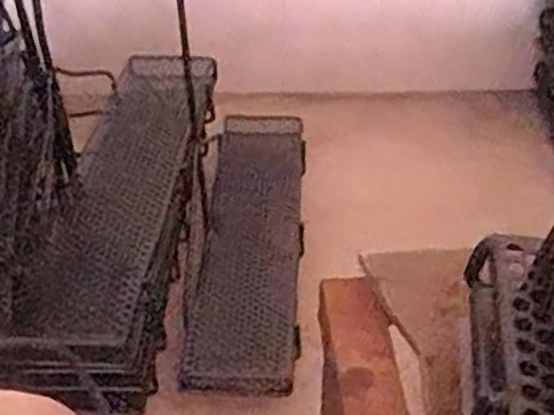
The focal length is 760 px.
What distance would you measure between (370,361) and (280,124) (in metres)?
1.042

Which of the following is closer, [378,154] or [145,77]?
[145,77]

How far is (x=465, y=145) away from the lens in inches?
59.36

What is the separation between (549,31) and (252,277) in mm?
794

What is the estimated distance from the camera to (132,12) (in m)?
1.454

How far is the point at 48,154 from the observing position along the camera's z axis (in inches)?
41.13

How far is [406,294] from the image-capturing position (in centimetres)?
48.0

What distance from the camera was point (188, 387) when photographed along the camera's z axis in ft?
3.451

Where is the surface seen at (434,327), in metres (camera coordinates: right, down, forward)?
(0.095, 0.072, 0.452)

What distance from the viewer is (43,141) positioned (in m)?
1.035

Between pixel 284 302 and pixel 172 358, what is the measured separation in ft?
0.652

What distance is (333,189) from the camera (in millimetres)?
1567

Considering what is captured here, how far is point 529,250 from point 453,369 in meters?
0.092

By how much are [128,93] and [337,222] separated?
0.518 metres

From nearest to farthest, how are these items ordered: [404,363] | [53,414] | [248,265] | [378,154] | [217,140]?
[53,414] → [404,363] → [248,265] → [217,140] → [378,154]

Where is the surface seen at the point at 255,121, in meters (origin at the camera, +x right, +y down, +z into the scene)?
(-0.042, -0.165, 1.451)

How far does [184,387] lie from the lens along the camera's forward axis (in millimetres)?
1054

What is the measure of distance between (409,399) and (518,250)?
114 millimetres

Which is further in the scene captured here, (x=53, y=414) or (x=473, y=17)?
(x=473, y=17)

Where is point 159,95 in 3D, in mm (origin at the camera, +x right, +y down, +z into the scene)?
(-193, -185, 1247)

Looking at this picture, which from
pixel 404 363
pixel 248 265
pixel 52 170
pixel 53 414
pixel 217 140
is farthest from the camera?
pixel 217 140

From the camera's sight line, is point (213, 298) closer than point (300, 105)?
Yes

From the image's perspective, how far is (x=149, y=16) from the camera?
1436 mm
